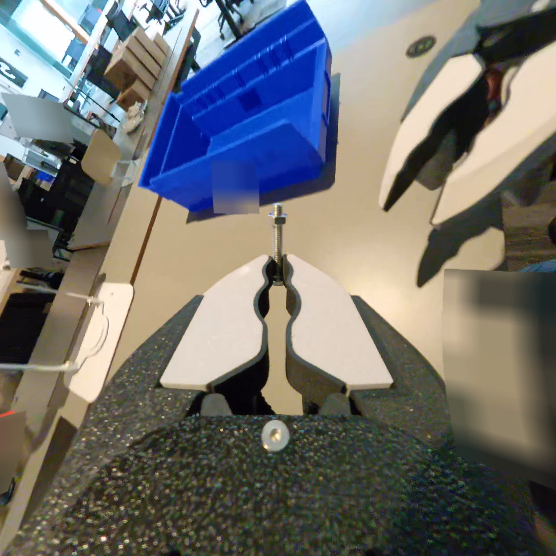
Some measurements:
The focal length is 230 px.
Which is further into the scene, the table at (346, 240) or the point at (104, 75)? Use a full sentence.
Between the table at (346, 240) and the point at (104, 75), the one lying at greater depth is the point at (104, 75).
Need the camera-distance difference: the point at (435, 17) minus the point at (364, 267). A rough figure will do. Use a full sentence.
In this image, the point at (435, 17) is behind the point at (364, 267) by roughly 0.05 m.
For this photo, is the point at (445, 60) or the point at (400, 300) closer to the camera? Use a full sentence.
Between the point at (400, 300) and the point at (445, 60), the nearer to the camera turns out to be the point at (445, 60).
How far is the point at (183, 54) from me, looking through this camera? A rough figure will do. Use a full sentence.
The camera is separated from the point at (183, 54) by 2.04 m.
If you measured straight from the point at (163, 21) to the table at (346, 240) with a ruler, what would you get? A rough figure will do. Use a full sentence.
Between the point at (163, 21) and the table at (346, 240), the distance is 6.54 m.
